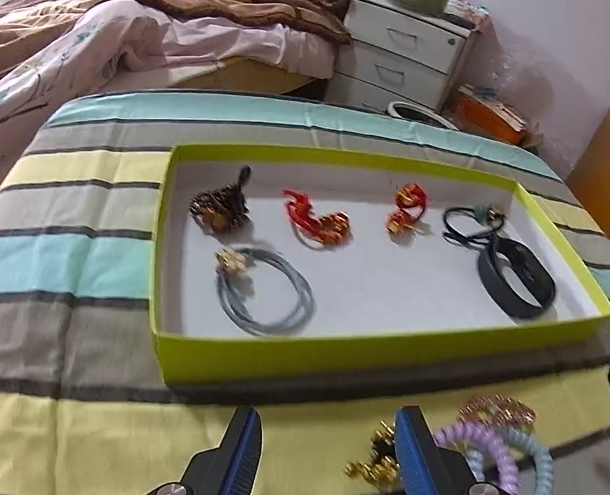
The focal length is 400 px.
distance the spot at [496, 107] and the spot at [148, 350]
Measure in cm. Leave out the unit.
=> 157.5
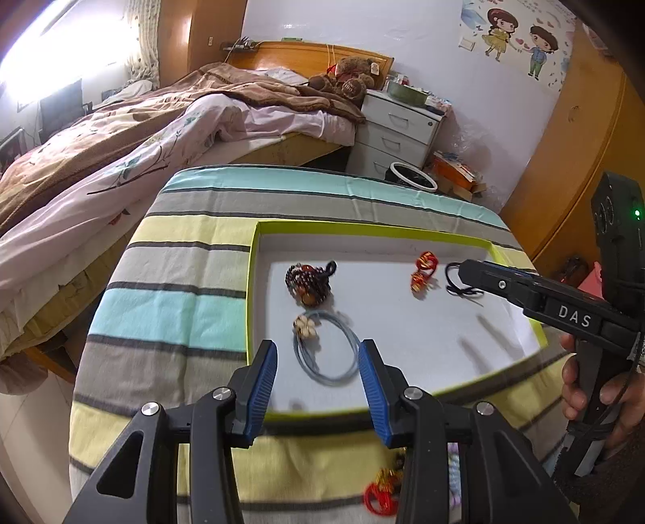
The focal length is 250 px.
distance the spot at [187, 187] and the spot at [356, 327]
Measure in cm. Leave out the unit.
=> 26.2
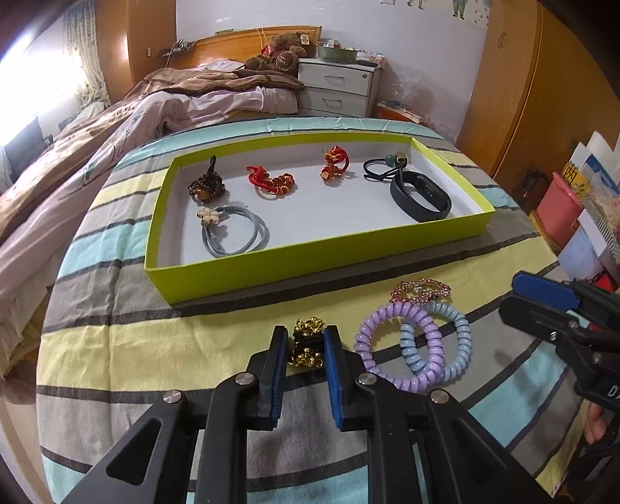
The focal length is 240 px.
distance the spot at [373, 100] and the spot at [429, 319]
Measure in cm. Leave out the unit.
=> 141.1
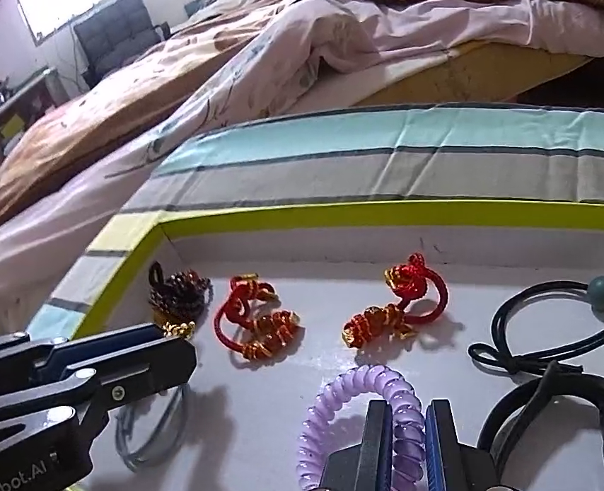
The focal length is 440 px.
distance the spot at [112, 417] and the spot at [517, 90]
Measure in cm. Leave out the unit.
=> 99.8
